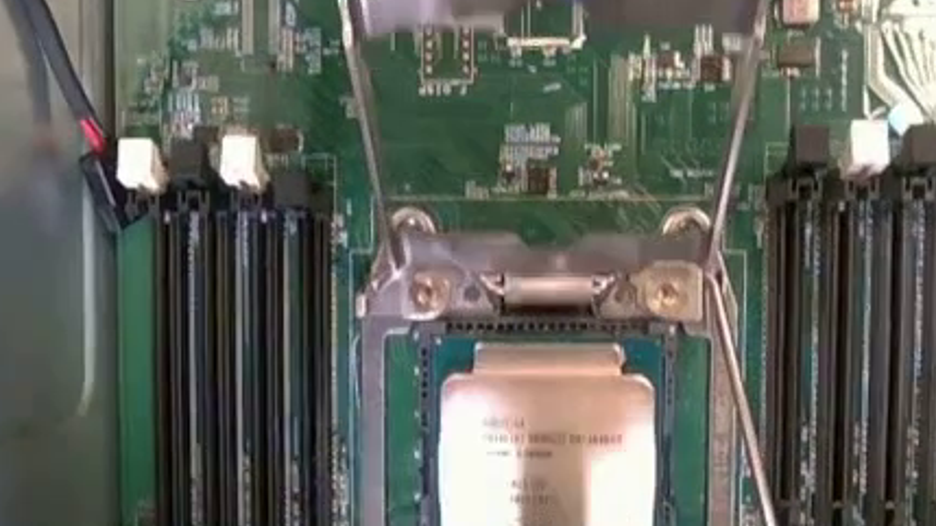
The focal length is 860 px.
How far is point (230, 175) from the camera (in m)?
0.163
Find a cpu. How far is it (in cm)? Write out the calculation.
Position in the image: (540, 441)
Edge pixels: (437, 470), (657, 470)
Apparent size = 657 − 437 = 220 px
Physical size ≈ 4.4 cm
Depth = focal length × physical size / apparent size = 860 × 4.4 / 220 = 17.2 cm
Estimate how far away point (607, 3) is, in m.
0.123
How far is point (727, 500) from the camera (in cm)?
17.4
